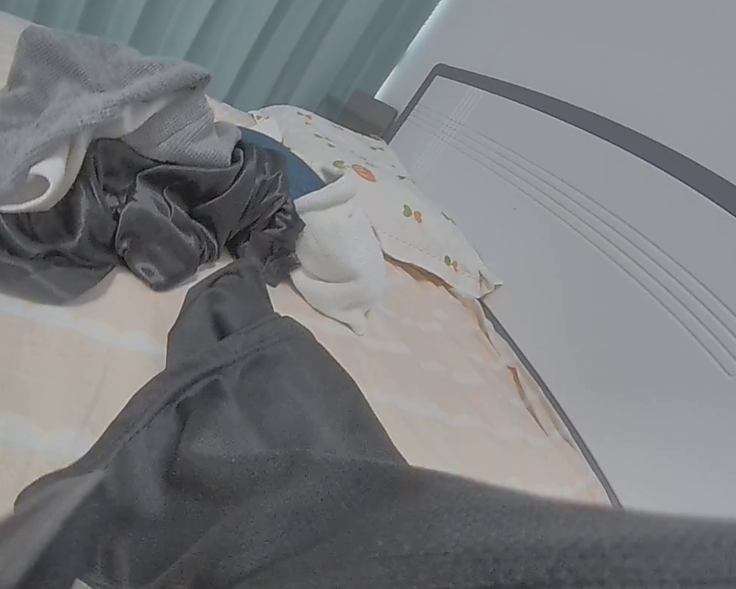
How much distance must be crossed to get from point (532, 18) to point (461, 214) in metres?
0.617

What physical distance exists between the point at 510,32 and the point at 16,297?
127.0cm

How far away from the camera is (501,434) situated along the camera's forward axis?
0.455 m

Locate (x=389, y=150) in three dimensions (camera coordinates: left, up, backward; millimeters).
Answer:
(-78, 431, -1153)

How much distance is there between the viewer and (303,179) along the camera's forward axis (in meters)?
0.366

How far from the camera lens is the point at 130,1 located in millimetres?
925

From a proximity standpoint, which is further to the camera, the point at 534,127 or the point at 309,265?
the point at 534,127

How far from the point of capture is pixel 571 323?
640 millimetres

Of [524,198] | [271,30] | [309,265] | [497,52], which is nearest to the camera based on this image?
[309,265]

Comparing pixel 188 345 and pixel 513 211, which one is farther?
pixel 513 211

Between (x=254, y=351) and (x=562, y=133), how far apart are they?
0.798m

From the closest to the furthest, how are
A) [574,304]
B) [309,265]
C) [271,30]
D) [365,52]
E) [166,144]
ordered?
1. [166,144]
2. [309,265]
3. [574,304]
4. [271,30]
5. [365,52]

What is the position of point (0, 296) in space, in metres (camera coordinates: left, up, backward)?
(0.198, -0.002, -0.148)

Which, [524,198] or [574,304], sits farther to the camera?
[524,198]

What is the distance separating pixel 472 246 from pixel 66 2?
4.816ft

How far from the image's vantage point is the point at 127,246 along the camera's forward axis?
224mm

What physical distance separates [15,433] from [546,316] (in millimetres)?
727

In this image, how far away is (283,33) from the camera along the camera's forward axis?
4.031ft

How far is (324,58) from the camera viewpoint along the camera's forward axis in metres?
1.360

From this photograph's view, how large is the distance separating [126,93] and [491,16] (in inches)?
49.43

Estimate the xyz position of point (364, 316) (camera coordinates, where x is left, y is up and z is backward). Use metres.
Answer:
(0.003, -0.023, -0.417)

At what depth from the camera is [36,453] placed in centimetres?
11.6

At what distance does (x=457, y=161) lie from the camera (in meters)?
0.971
